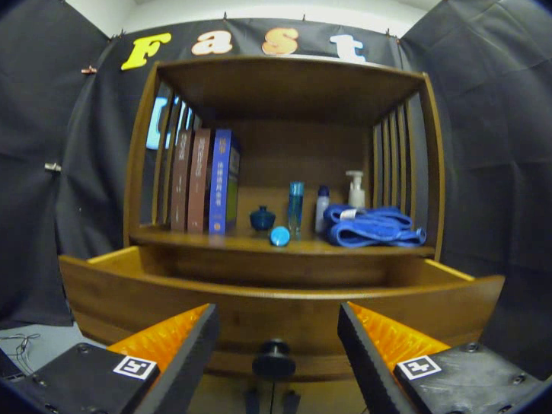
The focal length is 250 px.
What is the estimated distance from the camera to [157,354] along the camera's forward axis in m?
0.081

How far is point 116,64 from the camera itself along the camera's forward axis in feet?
3.440

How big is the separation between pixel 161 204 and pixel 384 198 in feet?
1.822

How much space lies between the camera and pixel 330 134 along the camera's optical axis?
721 mm

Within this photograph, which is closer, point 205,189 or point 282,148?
point 205,189

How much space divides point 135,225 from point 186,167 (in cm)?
21.3

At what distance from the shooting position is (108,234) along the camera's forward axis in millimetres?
1062

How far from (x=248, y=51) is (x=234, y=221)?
1043 millimetres

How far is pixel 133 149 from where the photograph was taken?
0.376 meters

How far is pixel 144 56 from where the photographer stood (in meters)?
1.058

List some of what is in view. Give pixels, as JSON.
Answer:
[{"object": "grey floor", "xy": [41, 347]}]

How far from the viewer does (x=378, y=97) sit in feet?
1.618

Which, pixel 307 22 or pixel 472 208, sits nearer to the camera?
pixel 472 208

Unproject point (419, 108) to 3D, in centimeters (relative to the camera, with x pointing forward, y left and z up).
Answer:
(99.0, -70.4, 56.0)

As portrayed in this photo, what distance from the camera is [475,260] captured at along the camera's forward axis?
26.09 inches

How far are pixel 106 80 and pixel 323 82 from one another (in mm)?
1385

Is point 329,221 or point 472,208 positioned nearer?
point 329,221

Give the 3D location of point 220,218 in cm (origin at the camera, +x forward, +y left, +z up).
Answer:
(56.5, 12.8, -3.1)
